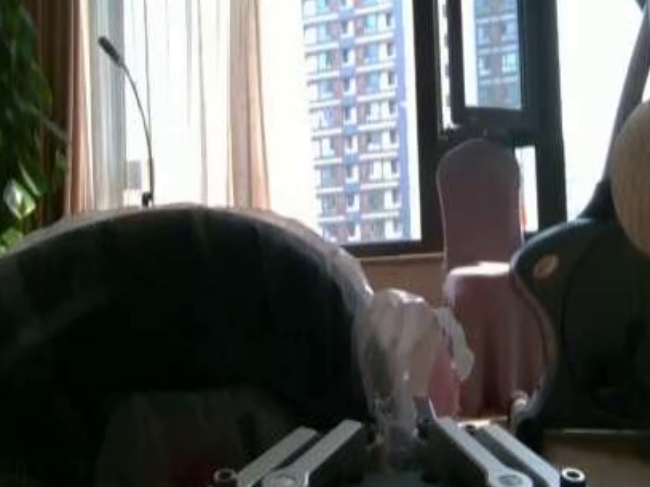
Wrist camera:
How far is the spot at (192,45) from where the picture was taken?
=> 2.95 meters from the camera.
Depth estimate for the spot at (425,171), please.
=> I'd estimate 2.77 meters.
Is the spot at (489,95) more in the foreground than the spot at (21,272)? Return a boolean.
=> False
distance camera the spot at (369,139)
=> 2.87 meters from the camera.
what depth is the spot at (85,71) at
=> The depth is 3.11 meters.
